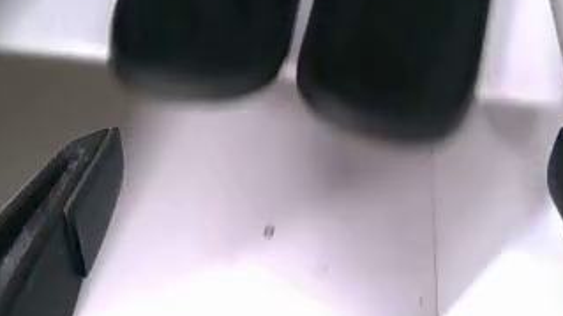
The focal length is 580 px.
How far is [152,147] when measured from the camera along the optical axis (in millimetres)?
511

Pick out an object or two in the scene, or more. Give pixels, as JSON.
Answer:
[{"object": "slippers", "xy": [399, 9]}]

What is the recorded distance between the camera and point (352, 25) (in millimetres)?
249

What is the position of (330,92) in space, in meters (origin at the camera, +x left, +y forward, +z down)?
(-0.021, 0.240, -0.027)

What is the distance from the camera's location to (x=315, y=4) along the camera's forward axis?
261 millimetres

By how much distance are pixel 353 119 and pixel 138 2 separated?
0.358ft

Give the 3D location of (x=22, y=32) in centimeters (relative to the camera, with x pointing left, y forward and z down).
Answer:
(11.8, 26.7, -5.7)

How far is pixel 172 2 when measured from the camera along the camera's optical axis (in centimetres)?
25.9

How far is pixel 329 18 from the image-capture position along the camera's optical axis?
0.827 feet

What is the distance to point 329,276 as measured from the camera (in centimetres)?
45.5

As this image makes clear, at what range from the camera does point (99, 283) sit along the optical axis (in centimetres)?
46.5

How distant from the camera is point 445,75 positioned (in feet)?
0.783
